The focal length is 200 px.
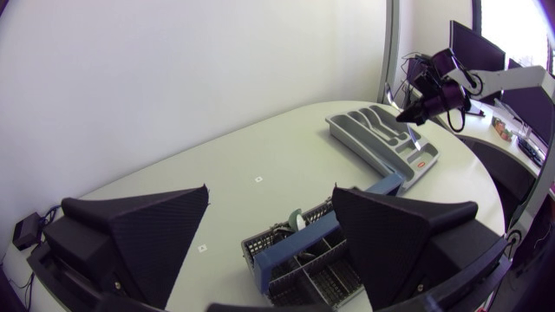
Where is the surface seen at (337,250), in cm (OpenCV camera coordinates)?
(10.1, 16.3, 24.7)

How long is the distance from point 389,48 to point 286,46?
0.507 m

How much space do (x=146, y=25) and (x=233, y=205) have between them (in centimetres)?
55.2

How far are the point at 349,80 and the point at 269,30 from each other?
591 millimetres

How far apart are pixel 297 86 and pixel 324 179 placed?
47.2 cm

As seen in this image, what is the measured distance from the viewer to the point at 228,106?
0.685 metres

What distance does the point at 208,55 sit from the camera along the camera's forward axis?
56.4cm

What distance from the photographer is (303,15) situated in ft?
2.201

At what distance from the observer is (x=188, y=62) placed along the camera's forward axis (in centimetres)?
53.7

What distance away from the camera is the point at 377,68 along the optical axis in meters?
1.132

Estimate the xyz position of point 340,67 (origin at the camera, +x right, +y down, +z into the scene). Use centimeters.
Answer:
(36.6, -38.4, 91.8)

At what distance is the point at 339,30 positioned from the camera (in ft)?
2.650

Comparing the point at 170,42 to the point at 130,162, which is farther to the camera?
the point at 130,162

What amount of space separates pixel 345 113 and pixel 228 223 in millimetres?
528

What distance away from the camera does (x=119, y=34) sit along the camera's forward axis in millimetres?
366

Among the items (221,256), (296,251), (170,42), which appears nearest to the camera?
(296,251)

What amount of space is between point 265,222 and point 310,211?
152 millimetres

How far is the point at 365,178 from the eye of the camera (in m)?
0.483

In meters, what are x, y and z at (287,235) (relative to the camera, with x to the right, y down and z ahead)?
(0.027, 0.140, 0.268)

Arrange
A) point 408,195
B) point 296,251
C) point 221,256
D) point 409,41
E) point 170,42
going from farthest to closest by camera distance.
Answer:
point 409,41 > point 170,42 > point 408,195 > point 221,256 > point 296,251

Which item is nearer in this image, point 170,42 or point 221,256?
point 221,256

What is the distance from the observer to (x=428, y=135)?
62.1 centimetres

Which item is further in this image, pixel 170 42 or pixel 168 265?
pixel 170 42
